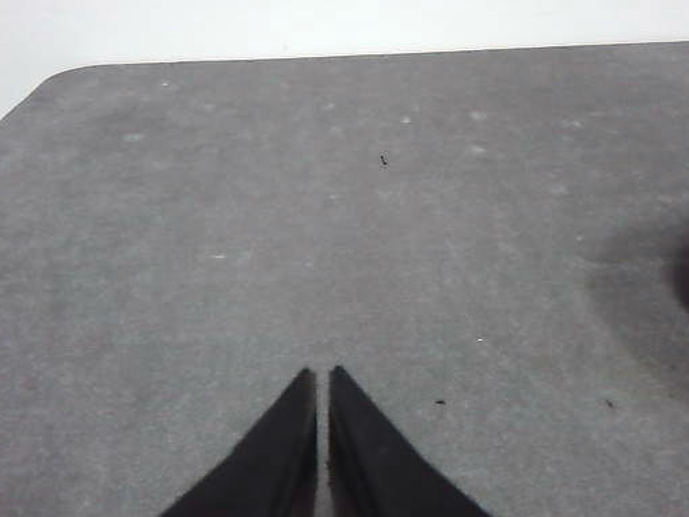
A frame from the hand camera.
Could you estimate how far the point at (197, 230) is from the camera?
39.8 cm
Depth to the point at (398, 45), please.
69.7 cm
Say the depth of the point at (624, 219).
40.2 cm
Need the farther of the point at (635, 269) and the point at (611, 512) from the camera.
the point at (635, 269)
Could you estimate how far the point at (624, 464) is from the camera?
25.0 cm
So how far away from us is the point at (267, 478) in this picture?
8.2 cm
